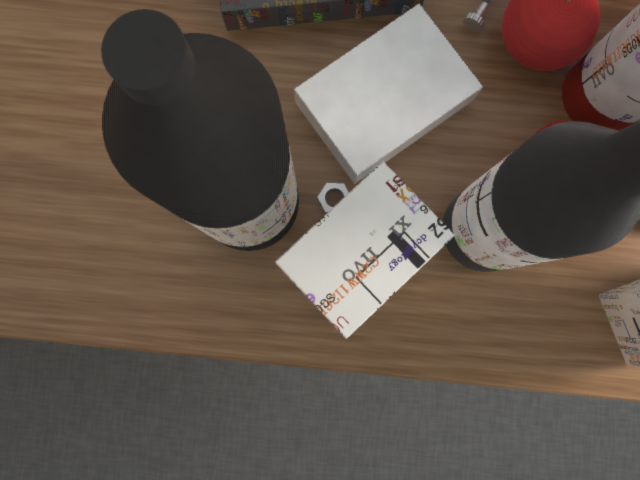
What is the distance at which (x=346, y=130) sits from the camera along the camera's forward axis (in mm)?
486

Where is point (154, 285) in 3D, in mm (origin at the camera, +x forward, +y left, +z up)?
(508, 144, -40)

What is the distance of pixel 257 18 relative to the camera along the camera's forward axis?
20.30 inches

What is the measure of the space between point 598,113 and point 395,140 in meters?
0.17

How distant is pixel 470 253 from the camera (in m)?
0.46

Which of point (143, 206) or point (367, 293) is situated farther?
point (143, 206)

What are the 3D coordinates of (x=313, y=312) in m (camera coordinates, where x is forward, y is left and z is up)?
(0.506, 0.006, -0.063)

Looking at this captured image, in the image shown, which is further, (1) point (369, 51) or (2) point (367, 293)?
(1) point (369, 51)

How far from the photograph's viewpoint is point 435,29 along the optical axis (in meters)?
0.50

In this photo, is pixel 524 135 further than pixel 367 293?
Yes

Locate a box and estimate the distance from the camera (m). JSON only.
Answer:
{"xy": [387, 93], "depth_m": 0.490}

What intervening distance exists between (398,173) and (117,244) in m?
0.26

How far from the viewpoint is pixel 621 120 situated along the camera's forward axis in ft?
1.57

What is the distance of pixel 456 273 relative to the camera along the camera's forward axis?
0.51m

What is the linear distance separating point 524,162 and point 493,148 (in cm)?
20.8

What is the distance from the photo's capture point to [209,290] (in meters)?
0.51

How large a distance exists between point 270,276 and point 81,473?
96.1 centimetres

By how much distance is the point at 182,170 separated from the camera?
258 millimetres
